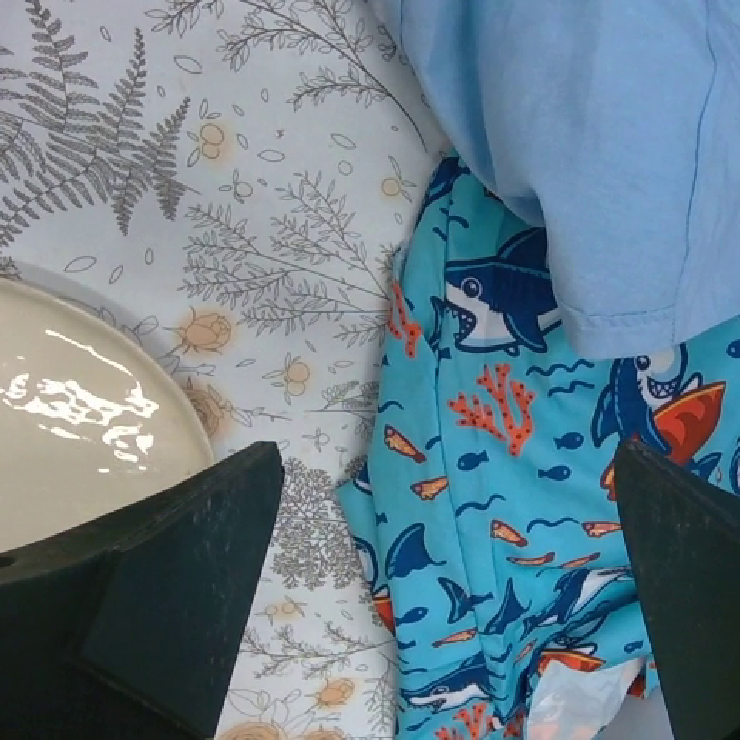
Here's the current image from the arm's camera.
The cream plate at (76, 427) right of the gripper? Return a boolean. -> False
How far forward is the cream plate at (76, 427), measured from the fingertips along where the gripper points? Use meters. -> 0.067
